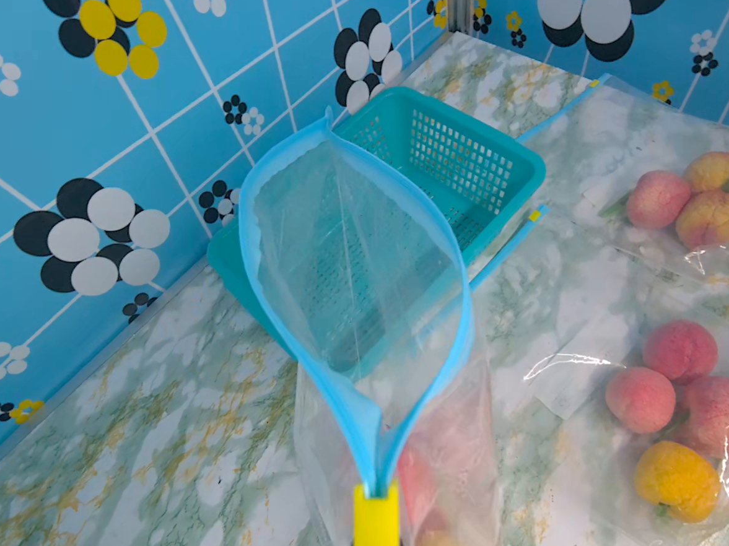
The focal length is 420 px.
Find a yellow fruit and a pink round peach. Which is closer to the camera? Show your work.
Yellow fruit: pixel (677, 480), depth: about 36.4 cm
Pink round peach: pixel (661, 194), depth: about 49.5 cm
Compare the depths: 36.4 < 49.5
Closer: yellow fruit
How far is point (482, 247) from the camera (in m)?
0.457
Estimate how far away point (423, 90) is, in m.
0.731
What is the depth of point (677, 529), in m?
0.396
